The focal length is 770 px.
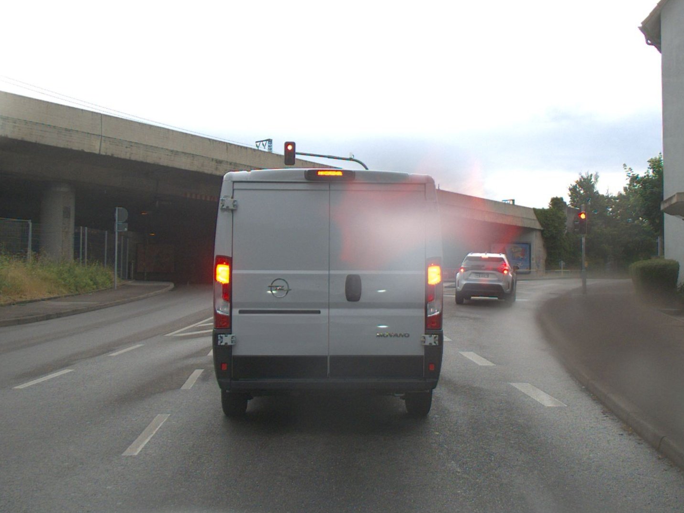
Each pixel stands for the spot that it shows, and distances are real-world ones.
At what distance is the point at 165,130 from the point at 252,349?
32.6 m

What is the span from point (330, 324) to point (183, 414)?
192 centimetres

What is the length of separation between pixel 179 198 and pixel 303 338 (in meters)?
37.4

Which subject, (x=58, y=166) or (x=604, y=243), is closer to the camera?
(x=58, y=166)

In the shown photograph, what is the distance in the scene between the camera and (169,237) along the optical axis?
73.6 meters

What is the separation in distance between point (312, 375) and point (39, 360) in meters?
6.31

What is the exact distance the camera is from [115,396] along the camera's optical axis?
8.46m

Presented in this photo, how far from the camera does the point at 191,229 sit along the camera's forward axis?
65.2 m

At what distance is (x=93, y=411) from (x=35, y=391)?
151cm

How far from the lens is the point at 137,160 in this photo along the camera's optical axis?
36.3 metres

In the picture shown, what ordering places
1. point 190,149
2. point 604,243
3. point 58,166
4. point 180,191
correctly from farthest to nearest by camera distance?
point 604,243 > point 180,191 > point 190,149 > point 58,166

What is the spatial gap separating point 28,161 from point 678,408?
32889 mm

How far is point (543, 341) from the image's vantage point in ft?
46.4

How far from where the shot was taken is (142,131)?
36558 millimetres

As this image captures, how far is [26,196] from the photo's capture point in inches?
1732

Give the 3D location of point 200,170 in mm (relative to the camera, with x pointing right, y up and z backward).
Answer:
(-7219, 4168, -39369)

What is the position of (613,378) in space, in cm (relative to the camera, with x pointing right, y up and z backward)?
(317, -135, -898)

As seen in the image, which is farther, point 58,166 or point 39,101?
point 58,166

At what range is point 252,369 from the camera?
660 cm

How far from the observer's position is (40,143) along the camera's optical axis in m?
32.5

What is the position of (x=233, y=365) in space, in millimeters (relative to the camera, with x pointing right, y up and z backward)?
(-923, -887, -6608)

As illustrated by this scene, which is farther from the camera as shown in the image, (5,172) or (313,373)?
(5,172)

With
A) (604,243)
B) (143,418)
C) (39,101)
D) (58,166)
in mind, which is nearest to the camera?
(143,418)
